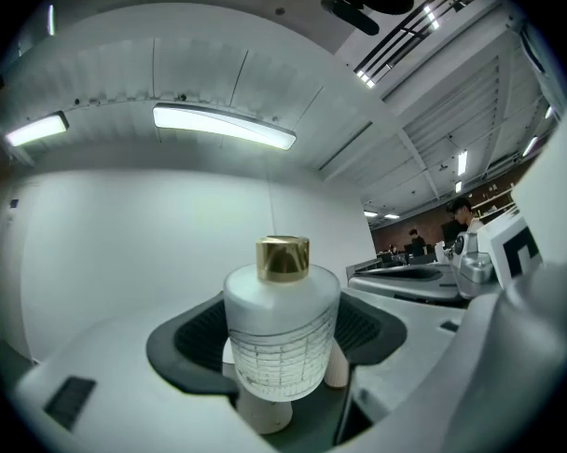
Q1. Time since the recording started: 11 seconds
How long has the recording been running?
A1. 11 seconds

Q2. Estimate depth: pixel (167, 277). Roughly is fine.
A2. 0.9m

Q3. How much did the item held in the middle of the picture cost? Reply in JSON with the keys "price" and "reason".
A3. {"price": null, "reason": "The photo doesn't show what it cost, so I can't tell."}

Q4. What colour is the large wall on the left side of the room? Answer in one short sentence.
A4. The wall is white.

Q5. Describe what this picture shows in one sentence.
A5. A wide-angle view shows a frosted bottle with a shiny gold cap close to the camera, in a bright indoor workspace with people in the background on the right.

